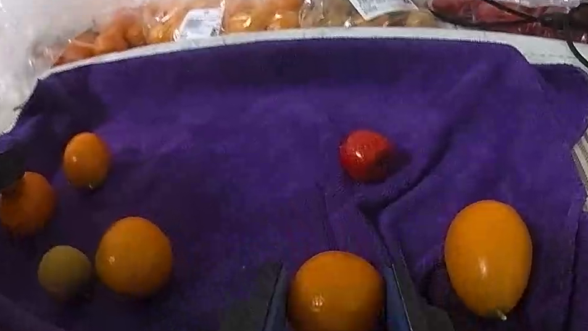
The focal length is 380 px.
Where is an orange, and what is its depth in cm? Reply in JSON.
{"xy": [337, 291], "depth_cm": 10.7}
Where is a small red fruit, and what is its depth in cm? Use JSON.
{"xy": [364, 152], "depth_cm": 16.7}
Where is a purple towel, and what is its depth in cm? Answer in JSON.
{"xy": [224, 141], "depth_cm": 21.3}
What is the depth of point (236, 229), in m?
0.167
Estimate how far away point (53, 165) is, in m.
0.218
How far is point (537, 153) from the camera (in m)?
0.148
